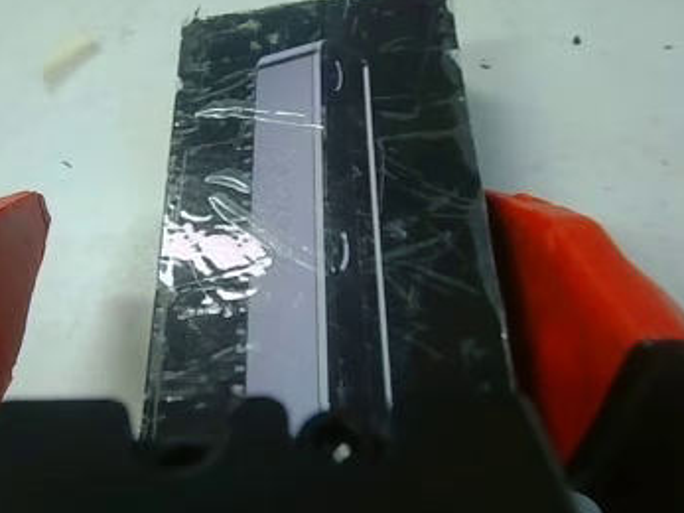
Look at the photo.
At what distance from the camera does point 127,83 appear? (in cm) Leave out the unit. 15
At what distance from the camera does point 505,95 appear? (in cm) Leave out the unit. 14
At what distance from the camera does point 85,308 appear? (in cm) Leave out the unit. 12
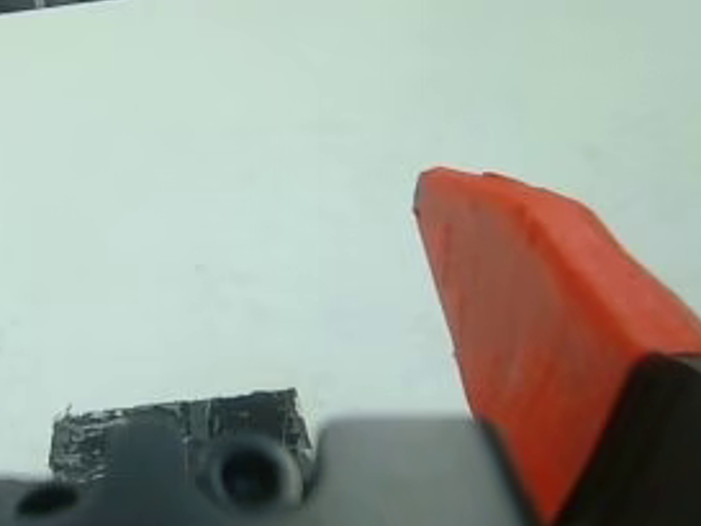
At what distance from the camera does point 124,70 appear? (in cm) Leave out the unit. 46
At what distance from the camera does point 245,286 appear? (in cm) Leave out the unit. 25
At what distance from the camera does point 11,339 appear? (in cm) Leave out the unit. 22
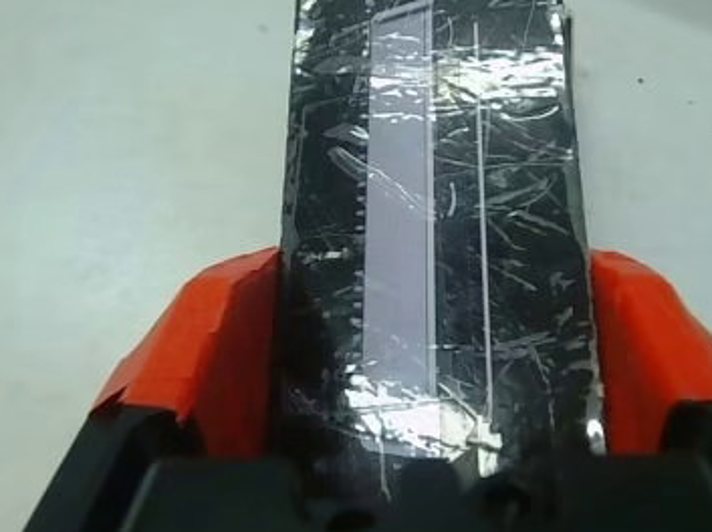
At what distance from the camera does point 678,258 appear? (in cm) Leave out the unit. 16
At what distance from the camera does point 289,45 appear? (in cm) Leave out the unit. 20
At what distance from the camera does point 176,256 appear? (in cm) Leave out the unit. 15
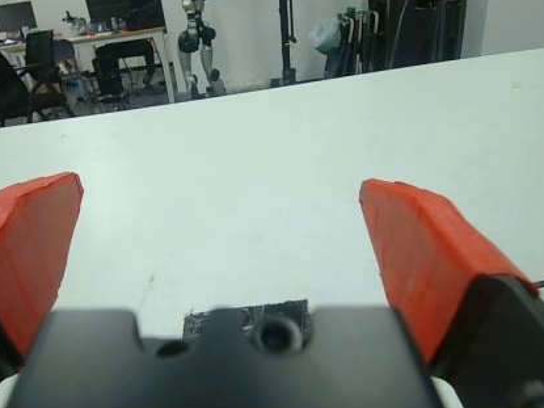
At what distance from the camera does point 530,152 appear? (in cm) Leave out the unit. 36
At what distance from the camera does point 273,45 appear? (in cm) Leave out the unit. 360
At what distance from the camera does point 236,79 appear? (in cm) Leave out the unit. 371
